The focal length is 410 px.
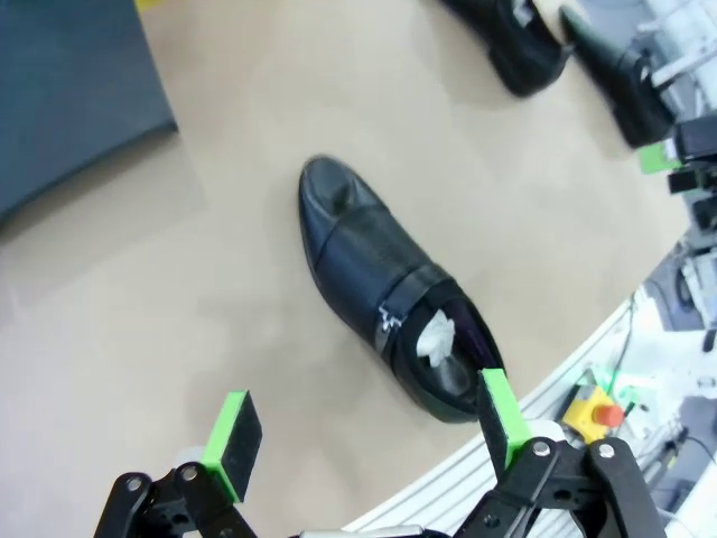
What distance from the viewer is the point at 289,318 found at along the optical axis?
0.366m

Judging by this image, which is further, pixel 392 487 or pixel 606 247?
pixel 606 247

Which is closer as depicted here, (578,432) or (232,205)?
(232,205)

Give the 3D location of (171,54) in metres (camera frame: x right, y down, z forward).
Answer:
(-0.203, -0.237, 0.361)

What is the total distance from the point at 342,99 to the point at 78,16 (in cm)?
28.6

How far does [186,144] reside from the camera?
35.6 centimetres

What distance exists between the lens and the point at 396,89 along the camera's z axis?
0.430 m

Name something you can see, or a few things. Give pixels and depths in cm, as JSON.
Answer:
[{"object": "tan table", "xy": [168, 293], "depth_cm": 33.7}, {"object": "dark stand", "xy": [67, 90], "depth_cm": 25.4}, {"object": "black shoe", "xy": [375, 293], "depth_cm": 32.7}]

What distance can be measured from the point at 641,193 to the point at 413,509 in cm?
60.1

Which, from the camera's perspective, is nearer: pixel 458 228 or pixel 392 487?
pixel 392 487

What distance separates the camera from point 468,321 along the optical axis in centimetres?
32.6

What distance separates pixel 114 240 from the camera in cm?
32.7

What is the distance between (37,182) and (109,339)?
0.153 metres

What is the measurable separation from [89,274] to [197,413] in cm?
16.2

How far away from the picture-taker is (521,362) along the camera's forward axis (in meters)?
0.431

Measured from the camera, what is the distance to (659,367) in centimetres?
54.3

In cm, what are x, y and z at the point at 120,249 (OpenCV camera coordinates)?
(-22.0, -2.3, 32.8)

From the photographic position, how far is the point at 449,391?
1.047 ft
